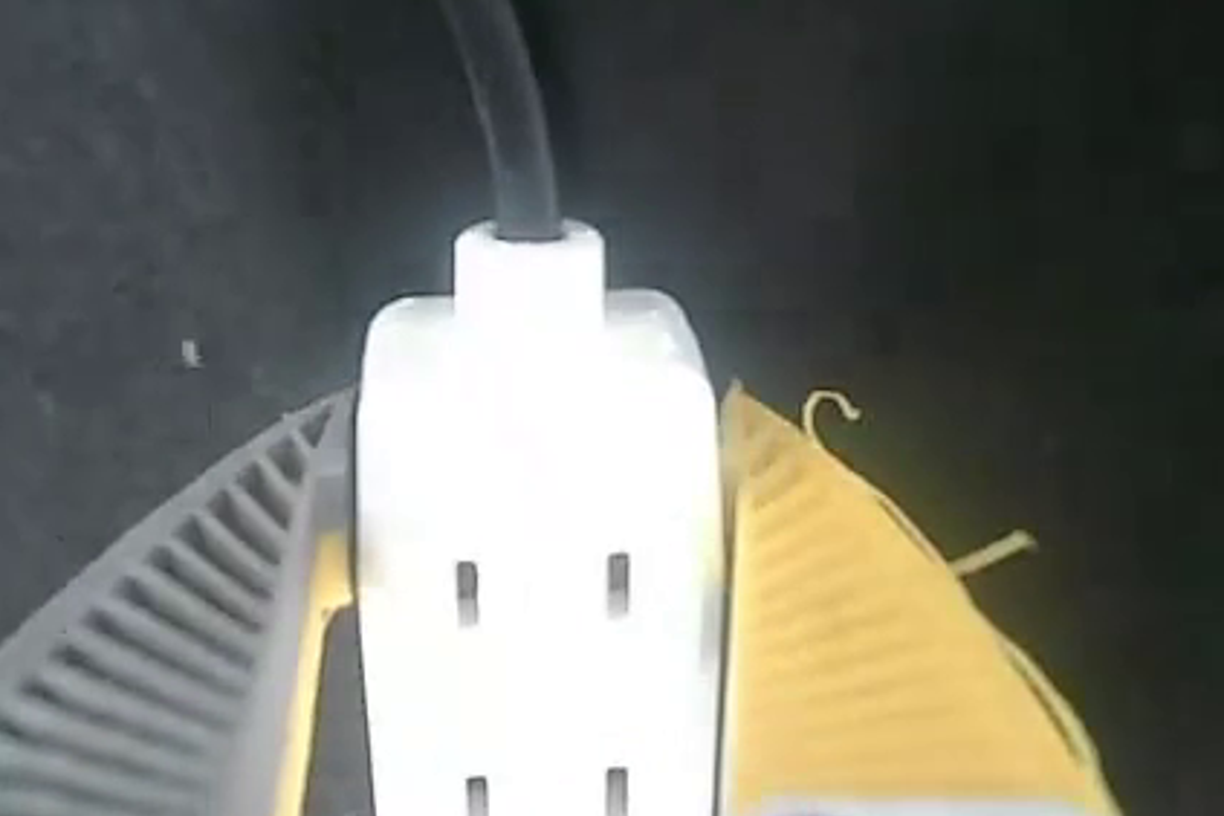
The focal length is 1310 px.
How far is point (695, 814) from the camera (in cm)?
11.9
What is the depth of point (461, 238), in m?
0.114
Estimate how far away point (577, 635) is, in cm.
11.4
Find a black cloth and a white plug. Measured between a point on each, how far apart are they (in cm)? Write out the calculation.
Black cloth: at (1080, 149), depth ≈ 11.2 cm
White plug: at (539, 502), depth ≈ 11.1 cm
Offset in the image plane ≈ 5.5 cm
Depth offset = 11.2 − 11.1 = 0.1 cm
Distance = √(offset in the image plane² + depth offset²) = √(5.5² + 0.1²) = 5.5 cm
